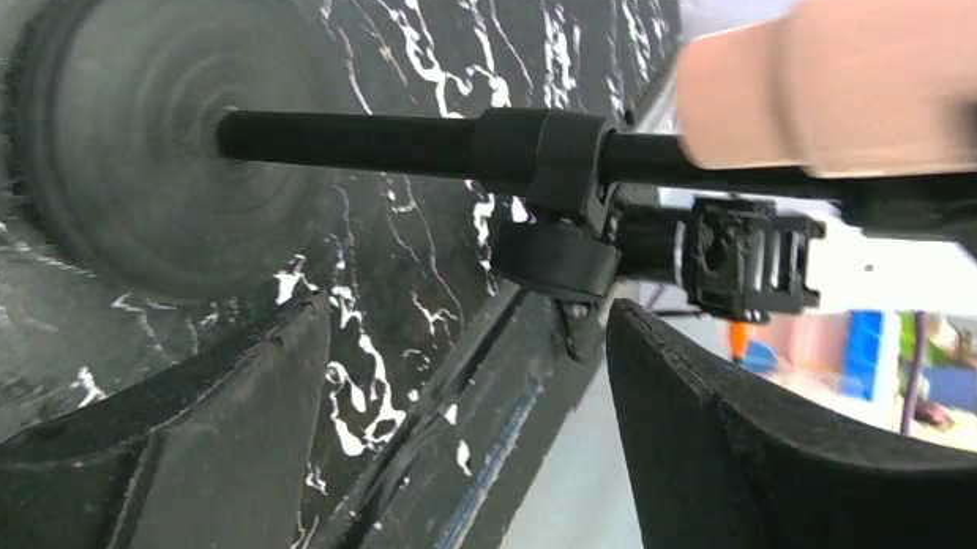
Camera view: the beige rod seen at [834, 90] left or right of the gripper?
From what I can see, right.

